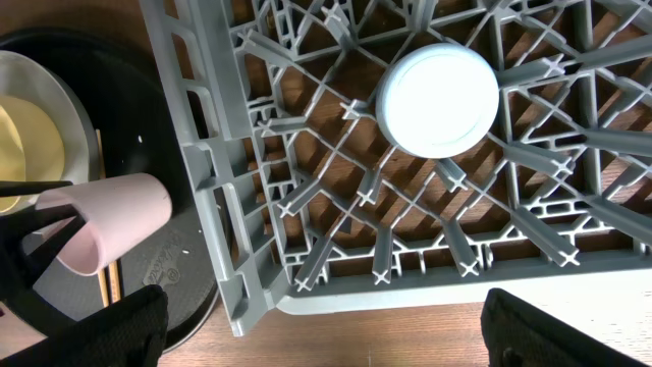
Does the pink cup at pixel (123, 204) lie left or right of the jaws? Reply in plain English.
To grasp the pink cup at pixel (123, 204), the jaws have to slide left.
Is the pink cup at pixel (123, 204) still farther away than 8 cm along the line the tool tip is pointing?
yes
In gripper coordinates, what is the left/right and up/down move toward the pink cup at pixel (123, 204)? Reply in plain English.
To center the pink cup at pixel (123, 204) on the tool axis, the gripper moves 16.7 cm left and 5.9 cm down.
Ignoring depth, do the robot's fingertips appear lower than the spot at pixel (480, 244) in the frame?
Yes.
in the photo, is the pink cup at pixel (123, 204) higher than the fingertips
Yes.
